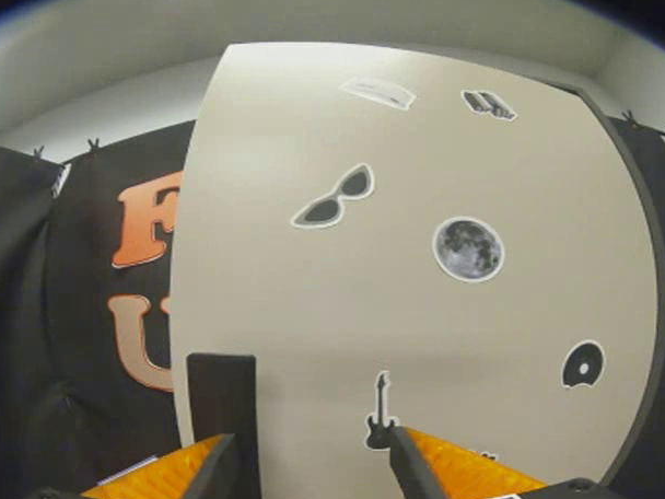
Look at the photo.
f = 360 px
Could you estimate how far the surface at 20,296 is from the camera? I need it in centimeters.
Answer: Approx. 82.9 centimeters.
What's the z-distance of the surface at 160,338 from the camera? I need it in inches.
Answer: Approx. 33.7 inches.
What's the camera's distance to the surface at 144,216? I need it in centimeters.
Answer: Approx. 96.5 centimeters.
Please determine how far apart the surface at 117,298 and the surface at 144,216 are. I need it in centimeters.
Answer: Approx. 29.0 centimeters.
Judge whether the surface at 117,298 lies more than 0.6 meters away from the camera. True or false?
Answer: True.
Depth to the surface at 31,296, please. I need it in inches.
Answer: Approx. 33.8 inches.
